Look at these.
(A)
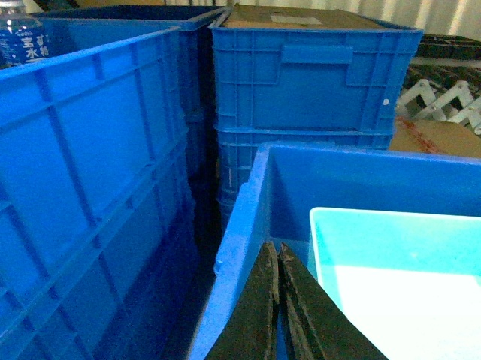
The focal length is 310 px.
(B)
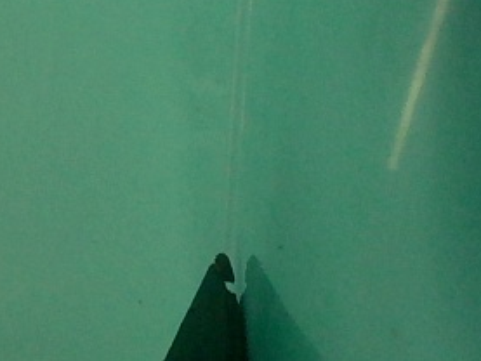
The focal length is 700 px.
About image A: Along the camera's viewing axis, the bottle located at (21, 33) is 42.1 cm out.
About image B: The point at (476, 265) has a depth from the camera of 6.9 cm.
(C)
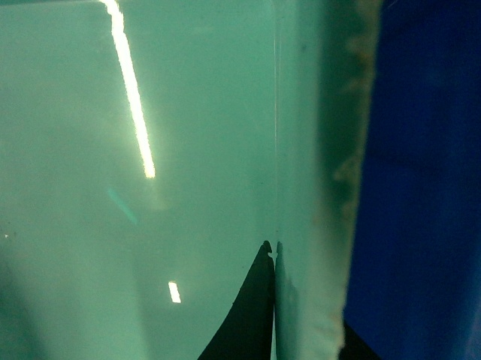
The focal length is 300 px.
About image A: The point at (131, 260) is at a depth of 37.6 cm.
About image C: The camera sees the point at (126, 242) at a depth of 15.8 cm.
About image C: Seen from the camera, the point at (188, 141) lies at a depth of 13.7 cm.
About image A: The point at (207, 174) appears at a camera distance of 65.4 cm.
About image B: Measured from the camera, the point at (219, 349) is 8.2 cm away.
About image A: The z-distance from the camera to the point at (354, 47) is 45.3 cm.
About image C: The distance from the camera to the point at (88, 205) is 15.3 cm.
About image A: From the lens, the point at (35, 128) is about 21.8 cm away.
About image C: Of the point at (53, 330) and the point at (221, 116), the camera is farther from the point at (53, 330).
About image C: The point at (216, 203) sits 14.5 cm from the camera.
